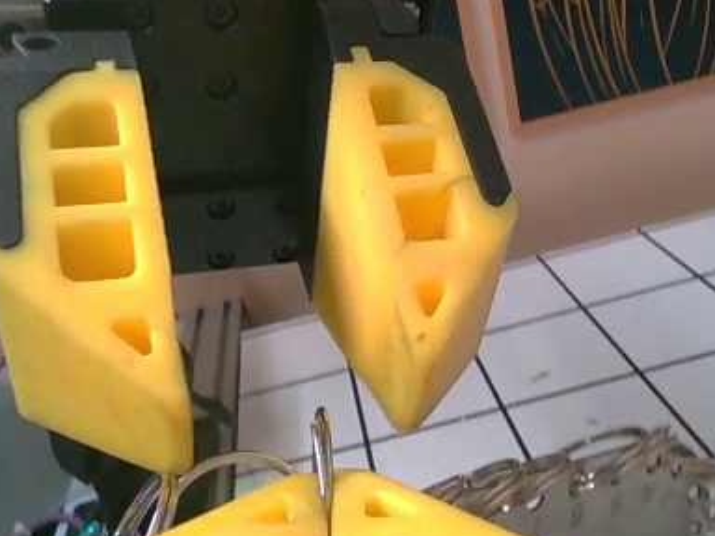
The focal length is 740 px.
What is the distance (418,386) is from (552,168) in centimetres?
69.6

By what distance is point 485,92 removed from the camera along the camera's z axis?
0.73 meters

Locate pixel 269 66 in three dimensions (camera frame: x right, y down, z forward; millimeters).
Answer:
(-18, -42, 150)

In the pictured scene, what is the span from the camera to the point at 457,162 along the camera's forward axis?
126 millimetres

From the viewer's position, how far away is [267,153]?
163mm

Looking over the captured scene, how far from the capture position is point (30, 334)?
0.10 metres

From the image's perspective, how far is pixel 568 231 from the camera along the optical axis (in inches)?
31.04

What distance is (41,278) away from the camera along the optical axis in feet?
0.32

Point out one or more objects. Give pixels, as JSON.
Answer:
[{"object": "keys", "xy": [611, 533]}]

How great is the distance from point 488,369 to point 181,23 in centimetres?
47.9

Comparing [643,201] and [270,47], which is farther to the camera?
[643,201]

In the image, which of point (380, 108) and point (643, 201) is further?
point (643, 201)

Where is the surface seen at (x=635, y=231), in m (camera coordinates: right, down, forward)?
(0.268, -0.036, 0.724)

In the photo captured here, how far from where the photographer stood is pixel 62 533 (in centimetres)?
51.6

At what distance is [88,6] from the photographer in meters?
0.13

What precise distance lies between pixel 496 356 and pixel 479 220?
48.8 centimetres

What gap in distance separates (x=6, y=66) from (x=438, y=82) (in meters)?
0.07
